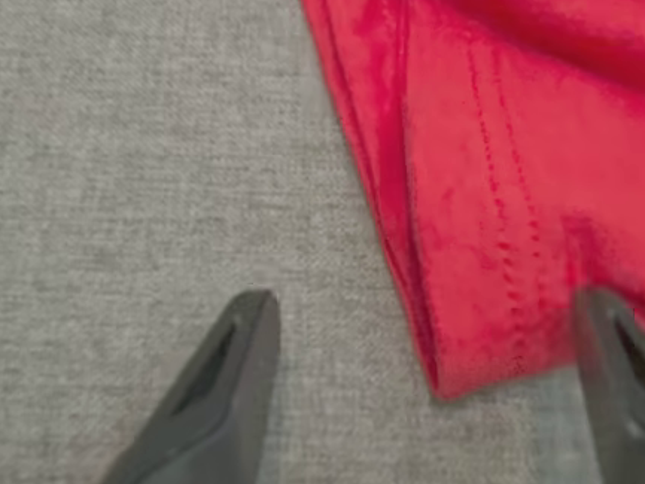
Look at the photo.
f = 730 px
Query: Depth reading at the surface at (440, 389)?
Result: Approximately 4.4in
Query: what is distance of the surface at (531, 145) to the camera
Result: Approximately 4.9in
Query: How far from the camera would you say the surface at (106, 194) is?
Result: Approximately 5.1in
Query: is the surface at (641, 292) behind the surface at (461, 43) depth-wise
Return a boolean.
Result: False
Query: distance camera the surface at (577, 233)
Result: Approximately 4.5in
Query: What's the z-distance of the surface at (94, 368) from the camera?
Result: Approximately 4.6in
